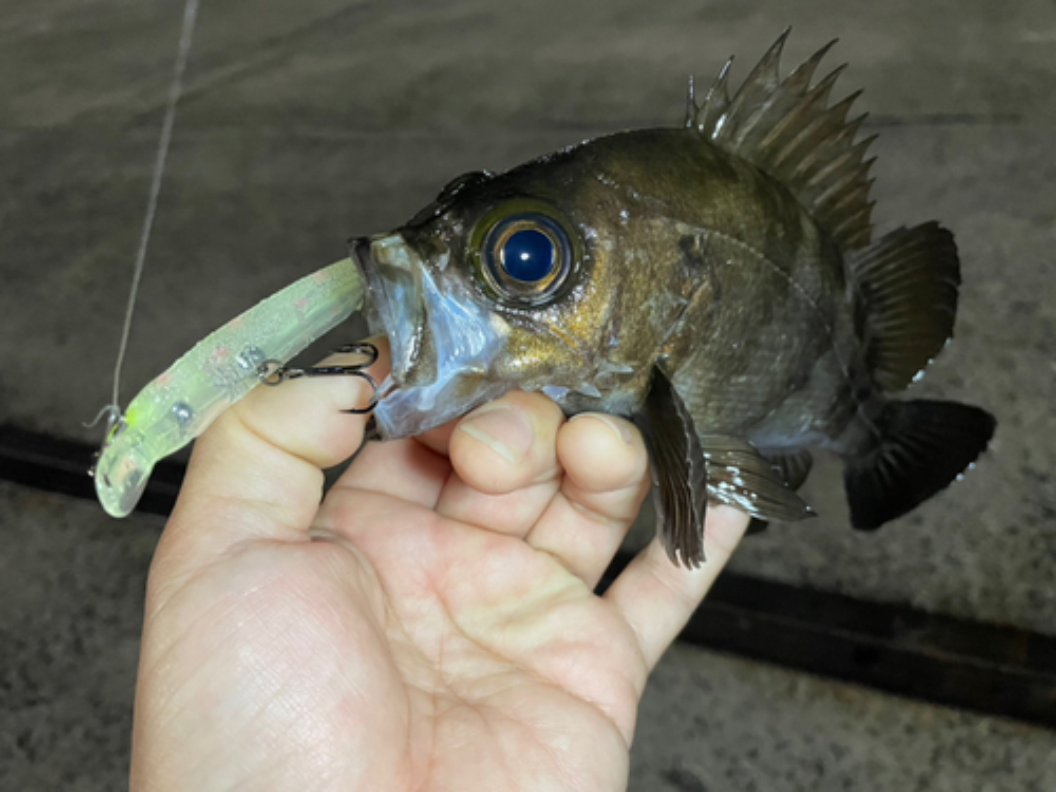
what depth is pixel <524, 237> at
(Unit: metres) Roughly 0.160 m.
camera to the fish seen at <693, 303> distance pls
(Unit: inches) Depth: 7.1 in.
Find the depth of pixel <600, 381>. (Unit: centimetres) The depth is 17.5 cm.
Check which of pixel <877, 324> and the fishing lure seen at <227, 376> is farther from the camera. Pixel <877, 324> is more distant.
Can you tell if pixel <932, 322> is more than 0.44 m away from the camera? no
